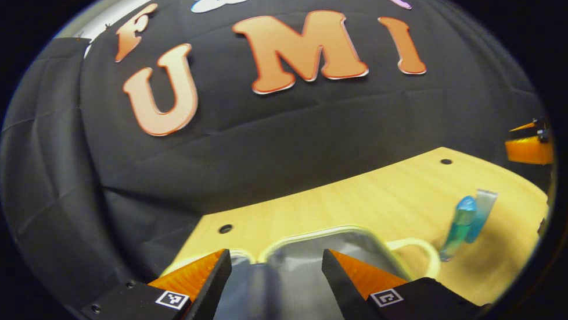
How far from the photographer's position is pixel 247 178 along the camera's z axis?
24.71 inches

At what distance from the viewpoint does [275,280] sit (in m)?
0.277

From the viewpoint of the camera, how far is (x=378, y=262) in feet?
0.856

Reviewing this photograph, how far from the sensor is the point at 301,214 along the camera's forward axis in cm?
55.2

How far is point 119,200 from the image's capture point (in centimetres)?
56.6

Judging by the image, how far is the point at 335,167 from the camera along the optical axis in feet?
2.090

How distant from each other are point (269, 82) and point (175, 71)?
1.028ft

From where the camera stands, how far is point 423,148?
0.635m

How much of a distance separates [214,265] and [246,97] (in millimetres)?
519

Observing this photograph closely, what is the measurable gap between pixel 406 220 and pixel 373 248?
0.144 meters

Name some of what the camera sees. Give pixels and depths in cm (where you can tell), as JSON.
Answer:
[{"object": "pale blue tube", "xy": [484, 210]}, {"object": "small suitcase", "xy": [298, 303], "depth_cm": 22.4}, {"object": "blue bottle", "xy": [458, 227]}, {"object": "wooden table", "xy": [397, 192], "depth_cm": 48.8}]

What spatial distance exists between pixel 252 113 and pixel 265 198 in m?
0.342

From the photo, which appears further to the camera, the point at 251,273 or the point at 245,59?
the point at 245,59

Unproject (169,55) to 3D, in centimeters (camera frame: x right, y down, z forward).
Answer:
(-36.8, -40.5, 43.7)

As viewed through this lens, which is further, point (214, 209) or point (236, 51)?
point (214, 209)

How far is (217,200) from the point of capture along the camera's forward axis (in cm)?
65.0

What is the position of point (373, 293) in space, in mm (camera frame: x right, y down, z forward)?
(50, 78, 65)
